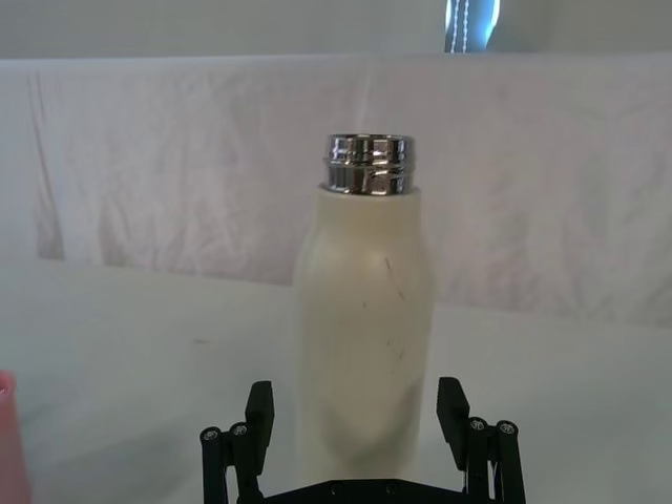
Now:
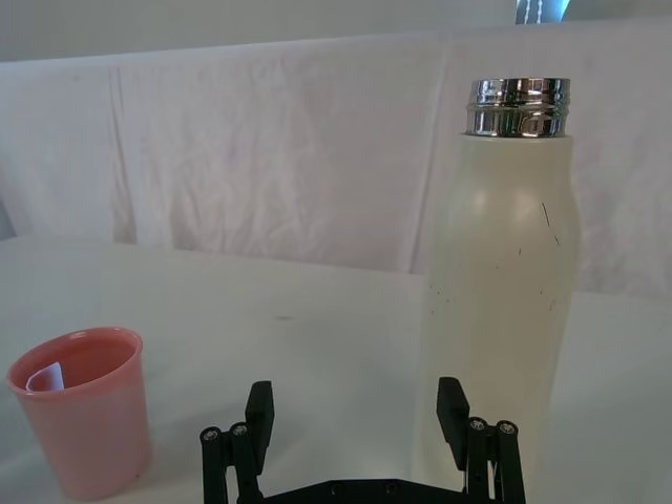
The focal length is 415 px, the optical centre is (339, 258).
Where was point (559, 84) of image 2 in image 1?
[402, 145]
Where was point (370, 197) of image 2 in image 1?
[300, 215]
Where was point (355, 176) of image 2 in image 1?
[285, 194]
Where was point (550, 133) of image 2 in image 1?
[397, 191]
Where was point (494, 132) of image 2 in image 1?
[346, 189]
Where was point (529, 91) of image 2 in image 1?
[374, 152]
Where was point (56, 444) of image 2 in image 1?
out of view
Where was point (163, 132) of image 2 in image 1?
[88, 144]
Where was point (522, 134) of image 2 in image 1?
[371, 192]
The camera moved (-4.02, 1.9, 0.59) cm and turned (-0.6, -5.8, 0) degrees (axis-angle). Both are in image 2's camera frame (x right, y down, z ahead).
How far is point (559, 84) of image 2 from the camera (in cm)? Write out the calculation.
Same point in image 1: (402, 145)
Lens distortion: small
With the camera's turn undone = (402, 145) rotated by (0.6, 5.8, 0) degrees = (446, 138)
Disparity in x = 446 − 559 = -113 px
Pixels from centre = 446 − 339 = 107 px
Depth = (focal length × move right − pixels from centre × move ahead) ÷ disparity = (415 × (-4.02) − 107 × 0.59) ÷ (-113) = (-1668.3 − 63.13) ÷ (-113) = -1731.43 ÷ (-113) = 15.3 cm
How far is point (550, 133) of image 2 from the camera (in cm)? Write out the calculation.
Same point in image 1: (397, 191)
Lens distortion: small
With the camera's turn undone = (397, 191) rotated by (0.6, 5.8, 0) degrees = (441, 185)
Disparity in x = 441 − 550 = -109 px
Pixels from centre = 441 − 339 = 102 px
Depth = (focal length × move right − pixels from centre × move ahead) ÷ disparity = (415 × (-4.02) − 102 × 0.59) ÷ (-109) = (-1668.3 − 60.18) ÷ (-109) = -1728.48 ÷ (-109) = 15.9 cm
